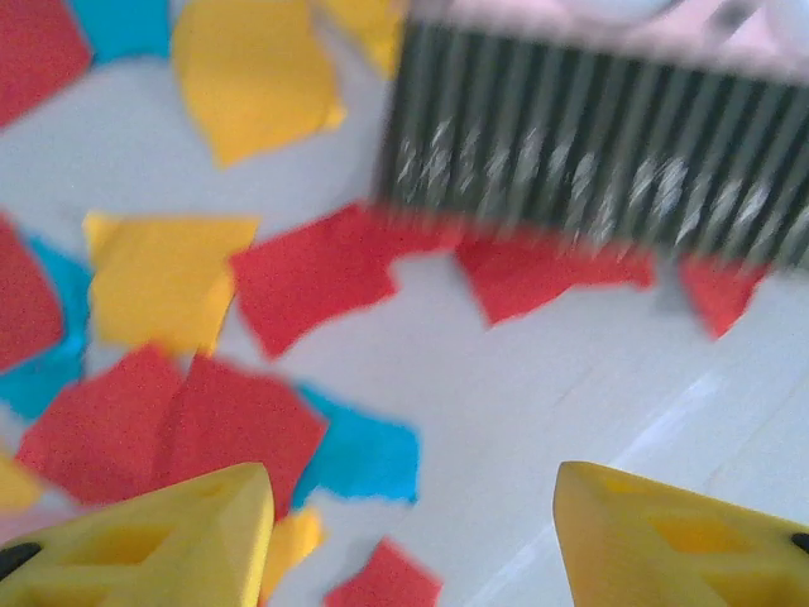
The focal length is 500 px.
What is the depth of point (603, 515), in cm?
7.3
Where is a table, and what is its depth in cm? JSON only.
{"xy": [531, 417], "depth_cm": 18.9}
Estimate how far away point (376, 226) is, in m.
0.194
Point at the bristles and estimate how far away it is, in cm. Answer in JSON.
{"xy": [594, 165], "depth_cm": 12.8}
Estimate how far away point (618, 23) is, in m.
0.205
